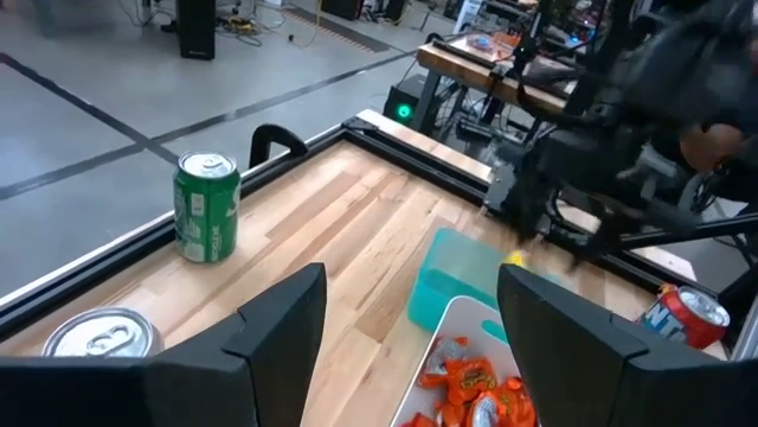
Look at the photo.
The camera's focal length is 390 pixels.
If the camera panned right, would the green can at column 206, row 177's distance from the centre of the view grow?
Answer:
Yes.
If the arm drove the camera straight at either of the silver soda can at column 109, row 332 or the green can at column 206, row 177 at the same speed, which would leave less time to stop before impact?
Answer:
The silver soda can.
